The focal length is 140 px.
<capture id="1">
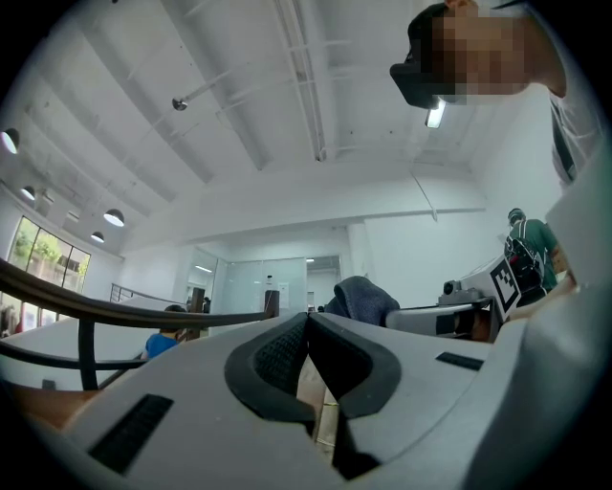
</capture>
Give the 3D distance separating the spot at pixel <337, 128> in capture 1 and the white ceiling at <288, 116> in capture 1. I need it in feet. 3 feet
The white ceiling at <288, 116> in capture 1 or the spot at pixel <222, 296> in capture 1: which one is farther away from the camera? the spot at pixel <222, 296> in capture 1
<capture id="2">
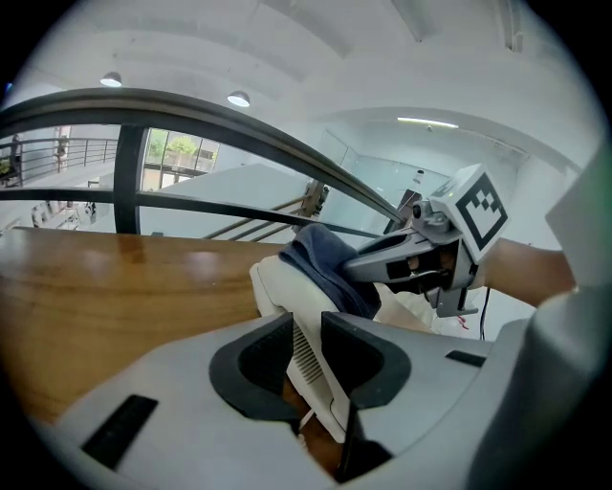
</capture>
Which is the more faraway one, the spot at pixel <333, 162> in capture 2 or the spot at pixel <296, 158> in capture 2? the spot at pixel <333, 162> in capture 2
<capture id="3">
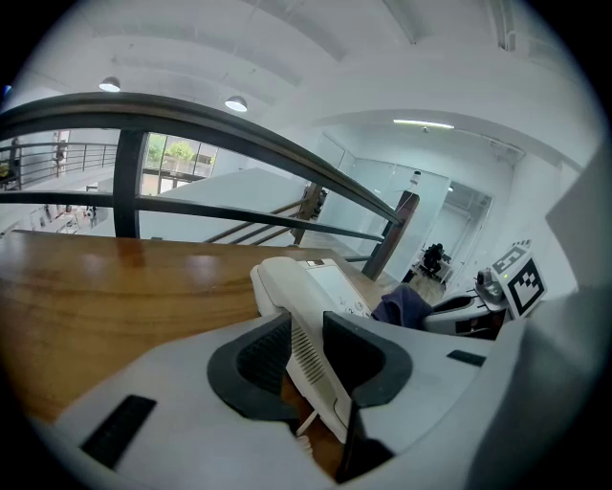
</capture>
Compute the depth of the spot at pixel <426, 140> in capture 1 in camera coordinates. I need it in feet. 6 feet
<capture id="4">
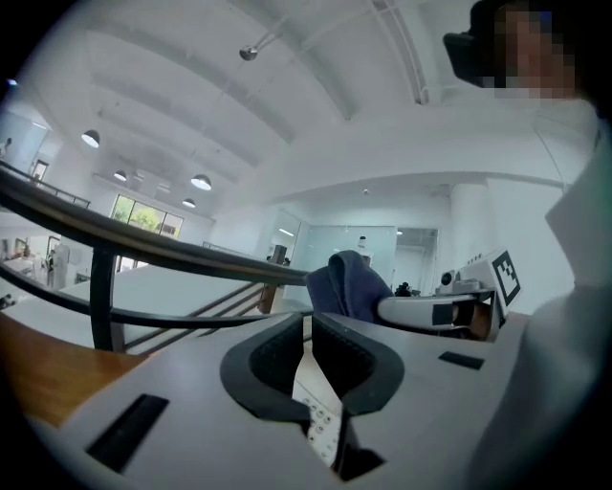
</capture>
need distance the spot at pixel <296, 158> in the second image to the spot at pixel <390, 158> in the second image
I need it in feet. 16 feet
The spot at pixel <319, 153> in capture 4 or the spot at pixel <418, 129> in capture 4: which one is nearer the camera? the spot at pixel <418, 129> in capture 4
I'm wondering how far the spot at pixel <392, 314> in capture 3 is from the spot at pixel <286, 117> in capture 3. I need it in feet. 17 feet
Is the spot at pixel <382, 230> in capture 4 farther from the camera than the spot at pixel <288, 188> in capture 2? yep
